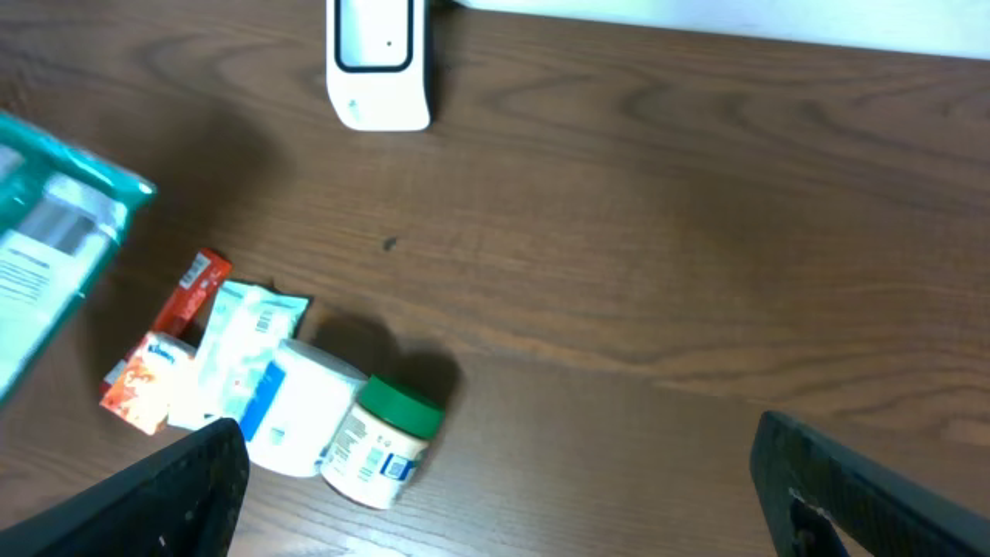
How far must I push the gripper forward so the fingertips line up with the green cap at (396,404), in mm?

I'd say 227 millimeters.

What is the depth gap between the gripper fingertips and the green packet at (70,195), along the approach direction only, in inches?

The green packet at (70,195): 11.2 inches.

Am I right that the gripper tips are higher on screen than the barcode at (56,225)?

No.

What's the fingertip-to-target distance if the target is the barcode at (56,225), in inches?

16.4 inches in a straight line.

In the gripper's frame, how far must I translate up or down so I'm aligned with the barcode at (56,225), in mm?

For the arm to point straight at the barcode at (56,225), its up/down shift in gripper coordinates is 44 millimeters down.

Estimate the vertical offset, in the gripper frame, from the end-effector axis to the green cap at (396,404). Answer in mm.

For the arm to point straight at the green cap at (396,404), its up/down shift in gripper coordinates is 170 millimeters down.

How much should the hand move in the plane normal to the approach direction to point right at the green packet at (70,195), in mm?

Move the gripper 312 millimeters left and 27 millimeters down.

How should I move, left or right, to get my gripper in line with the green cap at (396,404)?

I'd say left.

